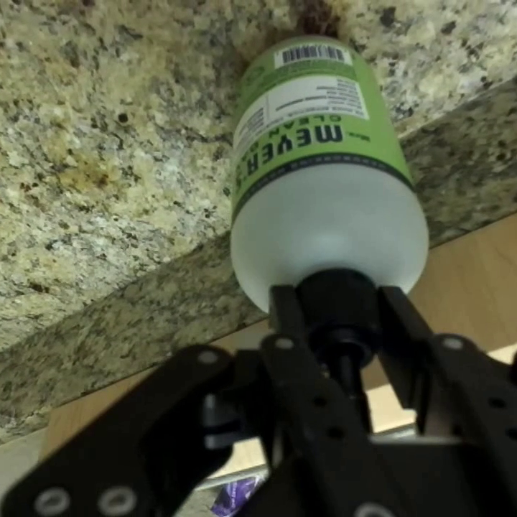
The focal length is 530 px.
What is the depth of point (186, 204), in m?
0.31
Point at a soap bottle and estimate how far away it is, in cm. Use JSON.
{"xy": [324, 177], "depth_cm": 16.3}
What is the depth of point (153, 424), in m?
0.10
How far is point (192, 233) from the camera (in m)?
0.33
